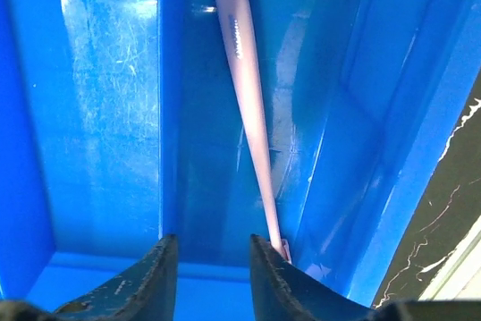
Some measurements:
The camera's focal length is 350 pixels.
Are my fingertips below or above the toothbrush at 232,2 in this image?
The fingertips appear below the toothbrush at 232,2 in the image.

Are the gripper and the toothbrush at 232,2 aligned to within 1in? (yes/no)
No

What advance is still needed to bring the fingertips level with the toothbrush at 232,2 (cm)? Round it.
About 8cm along the axis.

